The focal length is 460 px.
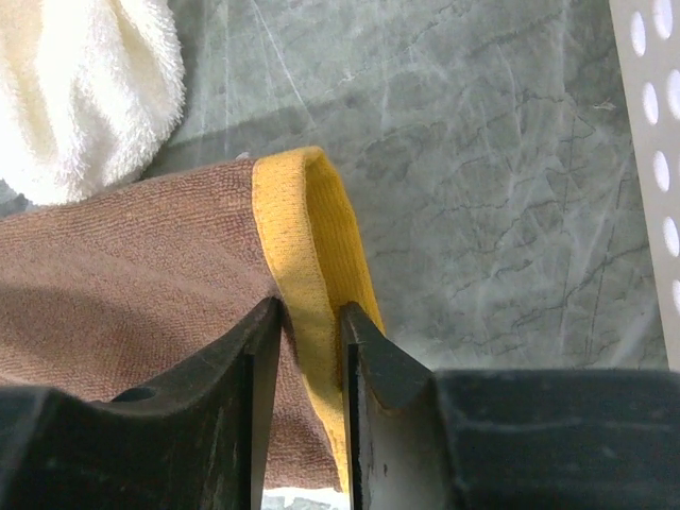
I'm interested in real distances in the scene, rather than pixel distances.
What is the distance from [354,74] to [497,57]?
0.135 ft

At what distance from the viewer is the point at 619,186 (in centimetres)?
12.6

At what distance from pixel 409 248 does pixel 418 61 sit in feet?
0.18

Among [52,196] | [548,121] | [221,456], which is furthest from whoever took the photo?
[52,196]

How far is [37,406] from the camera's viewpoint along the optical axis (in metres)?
0.03

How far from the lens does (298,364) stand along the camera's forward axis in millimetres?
145

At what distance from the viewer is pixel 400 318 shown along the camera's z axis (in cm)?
15.1

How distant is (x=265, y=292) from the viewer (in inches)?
5.80

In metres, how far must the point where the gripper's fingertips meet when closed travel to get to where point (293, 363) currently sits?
0.02

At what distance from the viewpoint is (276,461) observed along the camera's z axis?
0.519 ft

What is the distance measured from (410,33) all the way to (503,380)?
0.12 metres

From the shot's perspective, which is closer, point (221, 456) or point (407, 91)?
point (221, 456)

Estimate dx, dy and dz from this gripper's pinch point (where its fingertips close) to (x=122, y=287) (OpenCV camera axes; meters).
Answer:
(-0.070, -0.006, 0.017)

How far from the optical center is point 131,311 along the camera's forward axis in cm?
16.9

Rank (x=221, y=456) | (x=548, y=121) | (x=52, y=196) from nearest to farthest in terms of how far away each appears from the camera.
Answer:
(x=221, y=456) < (x=548, y=121) < (x=52, y=196)

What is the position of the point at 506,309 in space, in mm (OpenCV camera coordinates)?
(50, 17, 141)

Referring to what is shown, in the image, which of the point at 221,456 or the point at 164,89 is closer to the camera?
the point at 221,456

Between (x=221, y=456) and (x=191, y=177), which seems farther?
(x=191, y=177)

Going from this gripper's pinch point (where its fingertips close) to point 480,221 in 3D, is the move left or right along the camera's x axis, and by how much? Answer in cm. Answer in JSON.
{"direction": "right", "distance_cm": 5.2}

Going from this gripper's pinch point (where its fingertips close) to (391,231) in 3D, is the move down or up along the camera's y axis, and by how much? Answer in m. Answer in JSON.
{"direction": "up", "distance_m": 0.026}

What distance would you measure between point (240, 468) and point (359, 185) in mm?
91

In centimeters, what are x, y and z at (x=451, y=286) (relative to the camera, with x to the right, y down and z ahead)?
(3.4, 1.0, 14.4)

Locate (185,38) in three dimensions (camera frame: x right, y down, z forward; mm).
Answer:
(-52, -73, 153)

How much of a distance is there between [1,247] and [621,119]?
21.8cm

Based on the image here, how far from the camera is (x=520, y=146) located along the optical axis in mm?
131

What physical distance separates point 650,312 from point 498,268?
0.04 m

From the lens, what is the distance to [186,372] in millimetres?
85
